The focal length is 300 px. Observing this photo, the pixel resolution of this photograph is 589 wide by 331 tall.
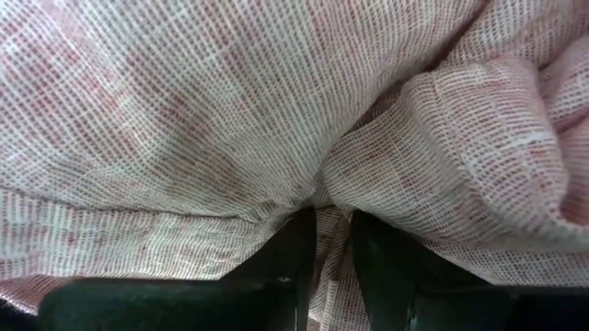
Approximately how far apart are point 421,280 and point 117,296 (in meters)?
0.05

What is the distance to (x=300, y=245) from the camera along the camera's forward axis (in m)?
0.07

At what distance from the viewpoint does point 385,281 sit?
0.07m

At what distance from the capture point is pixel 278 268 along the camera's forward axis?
6.2 cm

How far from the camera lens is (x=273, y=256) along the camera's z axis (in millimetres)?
67

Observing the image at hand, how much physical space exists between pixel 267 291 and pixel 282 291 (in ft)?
0.04

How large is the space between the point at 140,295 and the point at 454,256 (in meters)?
0.08

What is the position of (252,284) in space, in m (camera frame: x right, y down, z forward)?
(-0.005, 0.014, 0.035)

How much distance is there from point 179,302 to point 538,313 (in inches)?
1.67

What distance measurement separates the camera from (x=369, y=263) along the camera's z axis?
3.23 inches

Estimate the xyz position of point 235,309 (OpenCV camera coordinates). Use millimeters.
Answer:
(-7, 17, 36)

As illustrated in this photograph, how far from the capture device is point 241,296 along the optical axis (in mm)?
35

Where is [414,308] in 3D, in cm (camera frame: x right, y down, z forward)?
(2.2, 2.7, 5.6)

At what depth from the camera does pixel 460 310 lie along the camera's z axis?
4.2 centimetres

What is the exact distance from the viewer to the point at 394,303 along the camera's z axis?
66 mm

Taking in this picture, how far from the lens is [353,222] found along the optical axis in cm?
9.5
